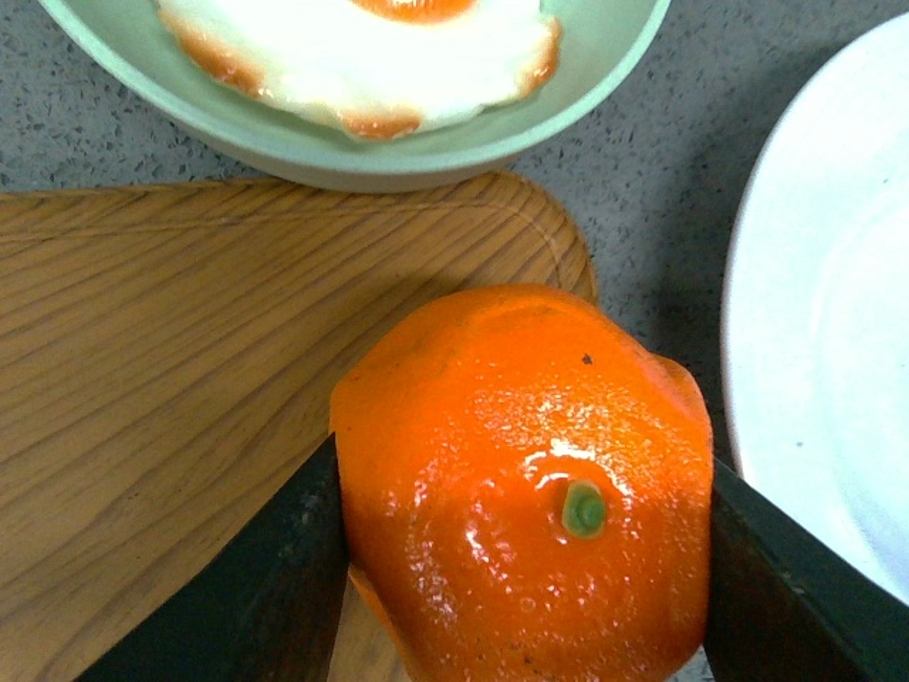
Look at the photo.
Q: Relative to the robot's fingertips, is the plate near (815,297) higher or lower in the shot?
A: Higher.
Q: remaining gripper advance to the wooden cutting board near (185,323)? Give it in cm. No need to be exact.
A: 4 cm.
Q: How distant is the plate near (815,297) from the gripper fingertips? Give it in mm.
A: 103 mm.
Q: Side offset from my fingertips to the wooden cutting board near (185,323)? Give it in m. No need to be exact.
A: Left 0.07 m.
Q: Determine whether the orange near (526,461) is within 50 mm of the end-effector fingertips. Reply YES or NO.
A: YES.
